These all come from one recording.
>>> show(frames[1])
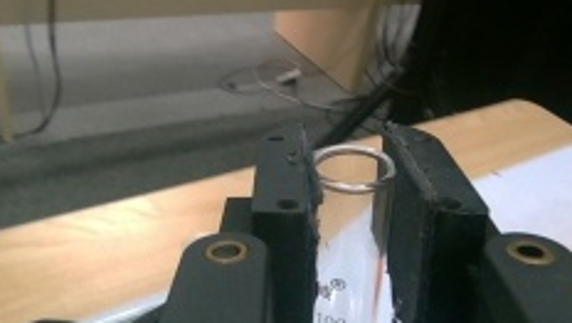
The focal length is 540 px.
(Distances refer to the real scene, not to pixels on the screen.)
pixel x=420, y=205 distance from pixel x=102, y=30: 2.2 metres
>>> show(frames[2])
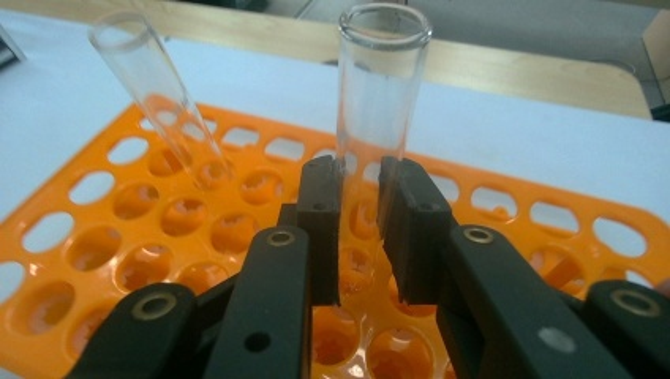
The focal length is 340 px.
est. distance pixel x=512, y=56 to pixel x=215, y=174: 0.3 metres
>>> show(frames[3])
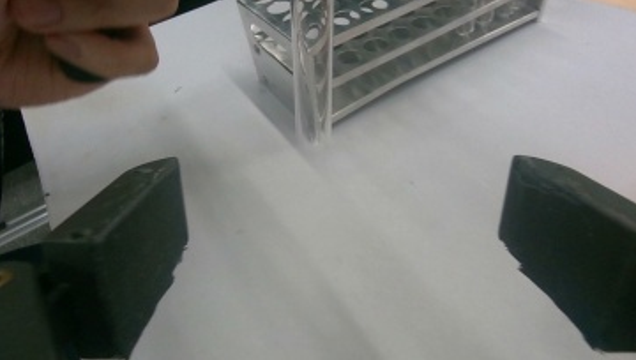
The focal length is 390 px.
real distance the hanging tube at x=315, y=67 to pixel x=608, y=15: 0.3 metres
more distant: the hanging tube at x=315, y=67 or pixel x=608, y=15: Pixel x=608, y=15
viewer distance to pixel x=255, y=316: 0.2 metres
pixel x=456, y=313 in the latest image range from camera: 0.2 metres
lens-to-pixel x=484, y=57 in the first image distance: 1.4 metres
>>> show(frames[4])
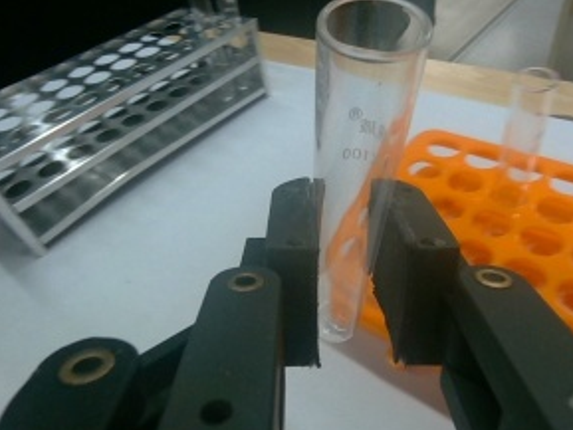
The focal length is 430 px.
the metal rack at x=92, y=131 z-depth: 0.3 metres
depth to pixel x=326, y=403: 0.2 metres
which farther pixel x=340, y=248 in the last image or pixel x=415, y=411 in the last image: Pixel x=415, y=411 in the last image
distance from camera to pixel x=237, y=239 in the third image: 0.2 metres
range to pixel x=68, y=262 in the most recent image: 0.3 metres
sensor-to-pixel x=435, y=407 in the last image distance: 0.2 metres
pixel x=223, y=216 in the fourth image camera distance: 0.3 metres
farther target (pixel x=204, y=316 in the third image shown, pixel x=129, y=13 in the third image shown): Pixel x=204, y=316 in the third image shown
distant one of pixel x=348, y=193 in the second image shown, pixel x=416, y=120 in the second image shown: Pixel x=416, y=120 in the second image shown
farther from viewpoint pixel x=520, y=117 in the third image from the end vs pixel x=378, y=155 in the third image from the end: Pixel x=520, y=117 in the third image from the end
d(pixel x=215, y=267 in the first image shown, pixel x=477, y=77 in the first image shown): 1.5 metres
